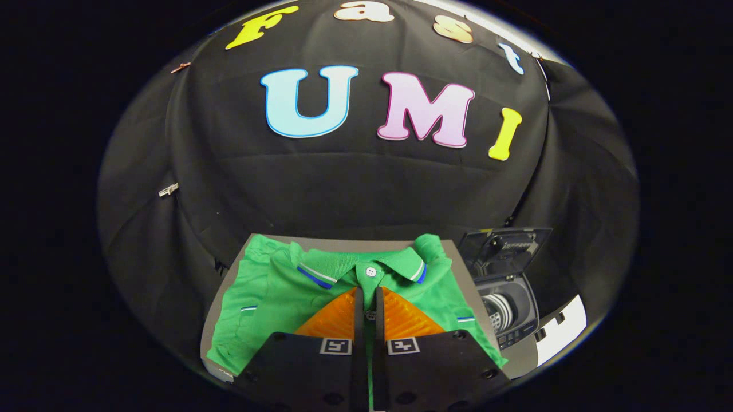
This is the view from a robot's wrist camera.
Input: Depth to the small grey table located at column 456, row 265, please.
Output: 25.6 cm.
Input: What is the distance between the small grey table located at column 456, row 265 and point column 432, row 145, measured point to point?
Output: 56.3 cm.
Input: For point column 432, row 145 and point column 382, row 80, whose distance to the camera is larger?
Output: Point column 432, row 145.
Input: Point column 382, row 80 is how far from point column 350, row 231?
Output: 72.8 cm.
